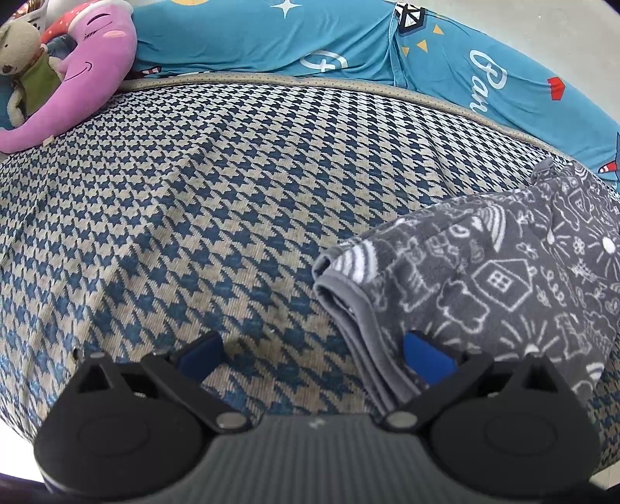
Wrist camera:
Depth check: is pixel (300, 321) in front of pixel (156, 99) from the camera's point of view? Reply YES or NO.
YES.
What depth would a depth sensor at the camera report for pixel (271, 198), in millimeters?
Roughly 231 mm.
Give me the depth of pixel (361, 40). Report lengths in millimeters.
Roughly 360 mm.
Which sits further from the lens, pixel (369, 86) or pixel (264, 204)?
Pixel (369, 86).
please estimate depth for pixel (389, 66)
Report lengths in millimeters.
Roughly 384 mm.
